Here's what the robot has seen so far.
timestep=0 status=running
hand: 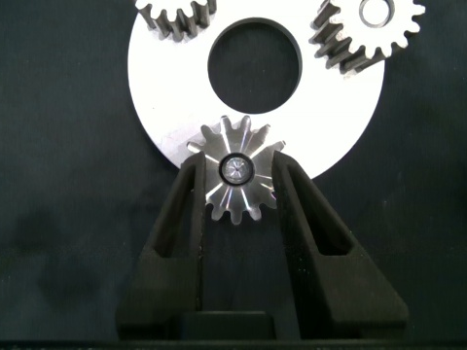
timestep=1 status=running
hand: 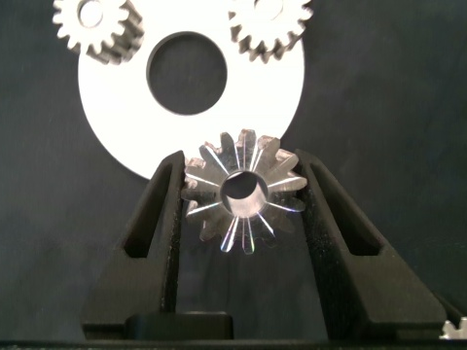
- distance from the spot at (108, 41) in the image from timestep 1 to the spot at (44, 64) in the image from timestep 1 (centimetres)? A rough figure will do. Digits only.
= 6
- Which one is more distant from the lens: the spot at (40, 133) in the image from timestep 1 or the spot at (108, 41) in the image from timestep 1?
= spot at (40, 133) in the image from timestep 1
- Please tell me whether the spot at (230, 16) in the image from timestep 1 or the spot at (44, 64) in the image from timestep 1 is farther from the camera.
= spot at (44, 64) in the image from timestep 1
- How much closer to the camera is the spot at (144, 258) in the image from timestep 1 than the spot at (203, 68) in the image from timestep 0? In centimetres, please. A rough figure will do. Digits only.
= 9
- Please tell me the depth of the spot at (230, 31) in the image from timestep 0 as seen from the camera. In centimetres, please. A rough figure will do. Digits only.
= 17
